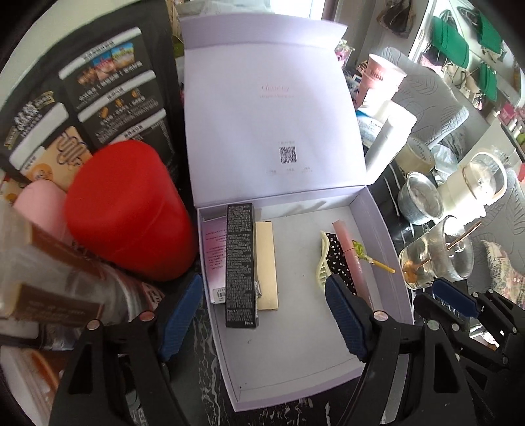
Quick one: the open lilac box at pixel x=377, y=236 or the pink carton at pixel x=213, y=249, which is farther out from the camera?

open lilac box

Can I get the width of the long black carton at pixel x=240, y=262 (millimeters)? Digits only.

26

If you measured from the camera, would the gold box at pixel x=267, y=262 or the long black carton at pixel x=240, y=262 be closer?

long black carton

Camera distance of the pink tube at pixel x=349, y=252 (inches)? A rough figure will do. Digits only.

9

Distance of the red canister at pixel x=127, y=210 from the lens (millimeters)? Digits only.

114

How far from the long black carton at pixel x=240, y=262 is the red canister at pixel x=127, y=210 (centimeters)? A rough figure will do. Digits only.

10

